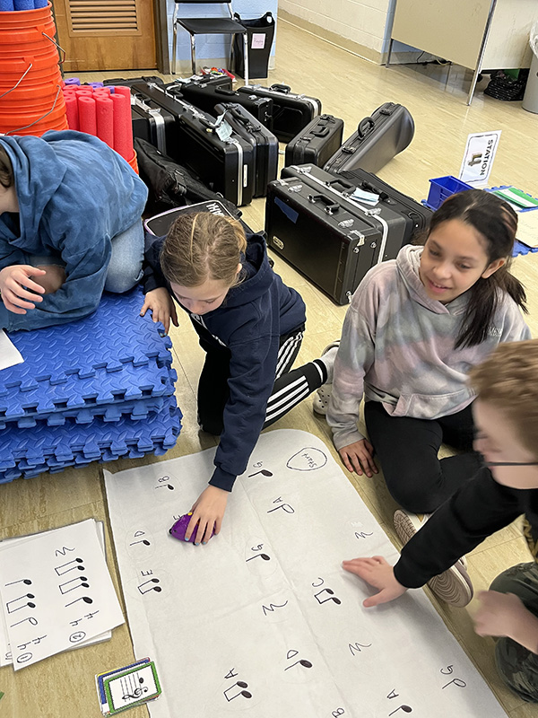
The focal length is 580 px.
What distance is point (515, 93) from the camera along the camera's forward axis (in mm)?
4074

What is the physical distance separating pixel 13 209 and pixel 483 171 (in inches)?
84.5

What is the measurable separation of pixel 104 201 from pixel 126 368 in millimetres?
355

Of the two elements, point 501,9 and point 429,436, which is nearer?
point 429,436

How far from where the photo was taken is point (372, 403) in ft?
4.65

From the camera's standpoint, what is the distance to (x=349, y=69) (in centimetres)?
454

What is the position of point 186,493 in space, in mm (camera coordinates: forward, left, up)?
(1274, 181, -293)

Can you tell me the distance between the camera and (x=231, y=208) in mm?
2068

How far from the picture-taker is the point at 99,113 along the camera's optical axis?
2.10 m

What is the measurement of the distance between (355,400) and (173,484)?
46cm

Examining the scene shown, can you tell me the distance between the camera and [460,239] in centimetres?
108

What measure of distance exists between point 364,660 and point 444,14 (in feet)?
13.9

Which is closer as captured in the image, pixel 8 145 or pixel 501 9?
pixel 8 145

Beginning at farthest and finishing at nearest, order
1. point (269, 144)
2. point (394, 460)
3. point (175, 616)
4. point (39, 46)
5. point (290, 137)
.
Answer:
point (290, 137)
point (269, 144)
point (39, 46)
point (394, 460)
point (175, 616)

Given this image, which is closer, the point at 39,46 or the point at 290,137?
the point at 39,46

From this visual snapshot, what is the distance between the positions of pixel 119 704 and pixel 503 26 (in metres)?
4.23

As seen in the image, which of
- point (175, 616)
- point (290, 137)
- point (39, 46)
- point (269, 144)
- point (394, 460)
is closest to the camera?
point (175, 616)

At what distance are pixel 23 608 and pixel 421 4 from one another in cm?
456

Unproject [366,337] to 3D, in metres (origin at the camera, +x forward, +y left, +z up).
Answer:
(1.32, -0.22, 0.05)

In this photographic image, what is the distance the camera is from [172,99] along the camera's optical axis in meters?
2.76

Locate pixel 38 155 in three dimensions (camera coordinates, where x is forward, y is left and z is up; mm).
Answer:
(1116, 442, 388)

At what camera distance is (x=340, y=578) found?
1.14m

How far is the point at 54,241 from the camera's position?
3.87ft
